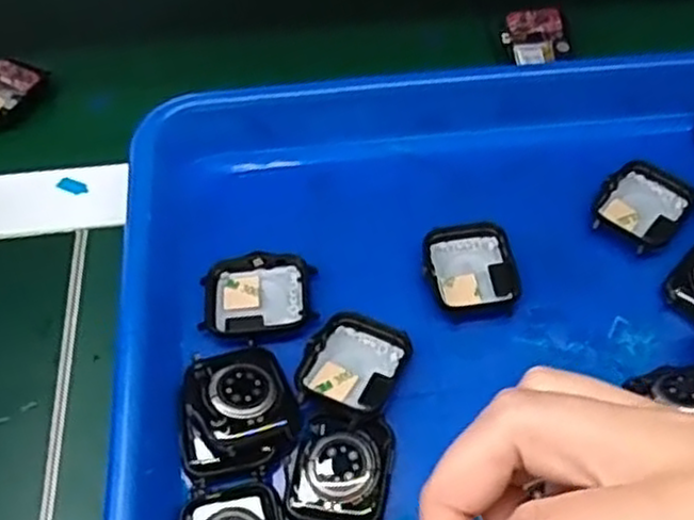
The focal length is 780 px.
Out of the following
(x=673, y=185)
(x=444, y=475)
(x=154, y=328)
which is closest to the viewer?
(x=444, y=475)

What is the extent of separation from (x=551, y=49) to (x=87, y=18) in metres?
2.45

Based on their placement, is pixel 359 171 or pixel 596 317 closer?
pixel 596 317

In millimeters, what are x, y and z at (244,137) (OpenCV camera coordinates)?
(-49, -58, 374)

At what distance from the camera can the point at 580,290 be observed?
0.33 metres

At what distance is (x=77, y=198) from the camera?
0.40m

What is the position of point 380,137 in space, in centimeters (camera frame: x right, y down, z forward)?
(1.6, -6.1, 38.6)

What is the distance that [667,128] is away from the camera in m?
0.39

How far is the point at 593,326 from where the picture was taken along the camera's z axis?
0.32 metres

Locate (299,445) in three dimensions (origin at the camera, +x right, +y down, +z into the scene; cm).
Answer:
(-1.8, 6.9, 28.9)

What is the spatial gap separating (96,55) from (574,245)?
239.1cm

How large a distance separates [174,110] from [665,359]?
24.0 cm

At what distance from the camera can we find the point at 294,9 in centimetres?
156.6

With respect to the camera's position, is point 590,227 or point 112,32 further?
point 112,32

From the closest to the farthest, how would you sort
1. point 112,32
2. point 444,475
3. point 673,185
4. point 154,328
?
point 444,475
point 154,328
point 673,185
point 112,32

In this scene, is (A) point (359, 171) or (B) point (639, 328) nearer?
(B) point (639, 328)

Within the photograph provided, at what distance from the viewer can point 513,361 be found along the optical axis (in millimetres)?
315

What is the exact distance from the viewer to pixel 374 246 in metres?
0.34

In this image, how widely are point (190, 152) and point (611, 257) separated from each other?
19.6 cm

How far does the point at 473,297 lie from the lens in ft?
1.08

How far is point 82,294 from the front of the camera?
0.36 metres

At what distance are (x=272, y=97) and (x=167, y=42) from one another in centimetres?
229.8
